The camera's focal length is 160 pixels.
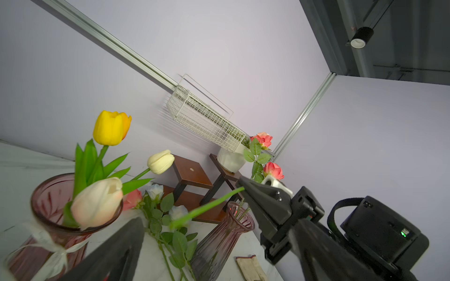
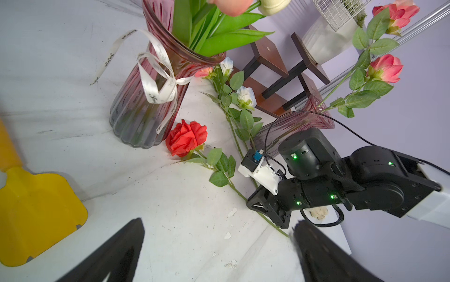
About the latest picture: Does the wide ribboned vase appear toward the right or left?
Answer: Left
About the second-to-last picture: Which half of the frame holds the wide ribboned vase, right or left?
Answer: Left
